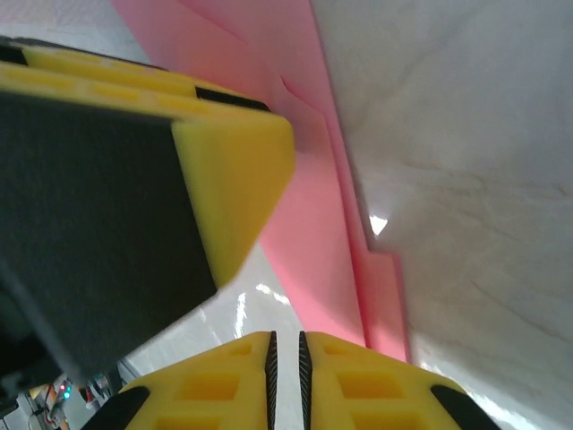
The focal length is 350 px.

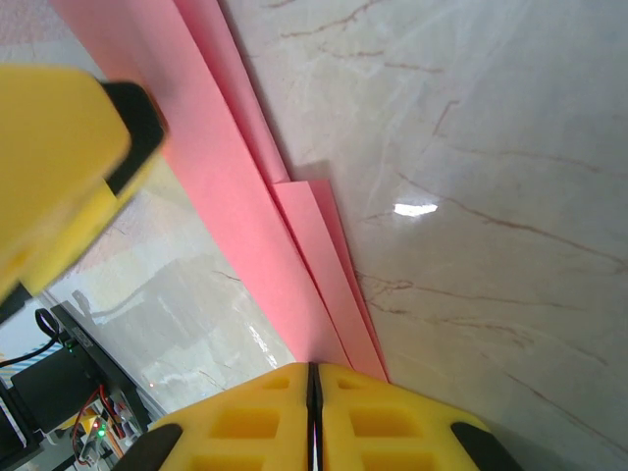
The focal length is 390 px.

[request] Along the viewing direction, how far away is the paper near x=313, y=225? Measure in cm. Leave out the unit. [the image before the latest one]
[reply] 10.8
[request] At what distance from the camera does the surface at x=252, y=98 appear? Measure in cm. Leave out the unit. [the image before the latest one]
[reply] 10.7
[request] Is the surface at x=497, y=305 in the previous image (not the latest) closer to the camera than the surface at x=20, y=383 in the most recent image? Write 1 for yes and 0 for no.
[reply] 1
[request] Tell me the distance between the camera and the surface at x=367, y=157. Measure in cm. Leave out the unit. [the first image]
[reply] 8.8
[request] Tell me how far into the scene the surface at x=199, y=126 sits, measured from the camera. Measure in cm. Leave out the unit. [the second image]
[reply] 8.2
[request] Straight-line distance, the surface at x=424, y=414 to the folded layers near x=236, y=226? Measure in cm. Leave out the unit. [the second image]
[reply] 5.5
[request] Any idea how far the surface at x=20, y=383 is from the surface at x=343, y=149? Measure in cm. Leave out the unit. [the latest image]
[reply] 41.1
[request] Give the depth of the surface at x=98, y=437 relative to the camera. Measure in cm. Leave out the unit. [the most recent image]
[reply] 38.6
